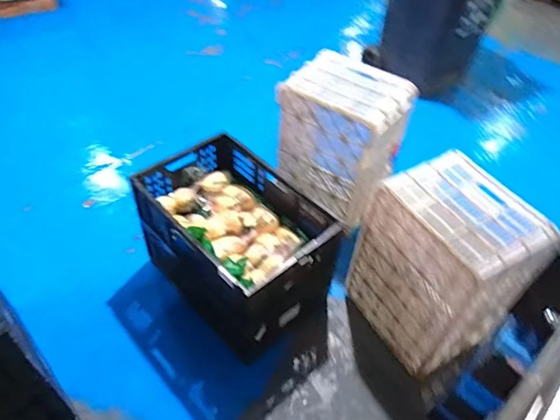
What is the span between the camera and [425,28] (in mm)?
2475

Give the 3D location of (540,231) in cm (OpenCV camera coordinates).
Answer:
(69.5, 5.8, 117.1)

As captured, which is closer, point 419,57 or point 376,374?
point 376,374

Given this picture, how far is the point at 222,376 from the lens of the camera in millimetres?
1492

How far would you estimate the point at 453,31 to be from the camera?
7.974ft

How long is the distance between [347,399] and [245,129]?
6.106 feet

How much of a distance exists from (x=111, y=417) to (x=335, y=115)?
1251mm

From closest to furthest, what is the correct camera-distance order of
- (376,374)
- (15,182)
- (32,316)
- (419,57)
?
(376,374) < (32,316) < (15,182) < (419,57)

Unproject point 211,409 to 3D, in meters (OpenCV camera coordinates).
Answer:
(-0.222, 0.648, 1.438)

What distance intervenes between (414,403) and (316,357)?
351mm

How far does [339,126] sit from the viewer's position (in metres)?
1.58

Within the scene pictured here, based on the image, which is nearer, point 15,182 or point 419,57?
point 15,182

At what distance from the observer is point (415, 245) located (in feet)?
4.15

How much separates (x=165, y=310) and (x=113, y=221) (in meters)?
0.56

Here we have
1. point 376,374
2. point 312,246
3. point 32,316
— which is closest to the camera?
point 312,246

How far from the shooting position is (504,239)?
3.794 feet

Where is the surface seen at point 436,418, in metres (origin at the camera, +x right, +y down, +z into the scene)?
(0.490, 0.653, 1.380)

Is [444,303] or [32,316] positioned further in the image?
[32,316]

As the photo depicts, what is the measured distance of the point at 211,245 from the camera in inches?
52.18

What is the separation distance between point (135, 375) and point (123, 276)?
1.297 feet

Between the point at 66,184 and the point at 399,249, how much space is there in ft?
5.40

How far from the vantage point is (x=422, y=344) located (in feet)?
4.38

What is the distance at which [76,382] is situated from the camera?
1538 mm
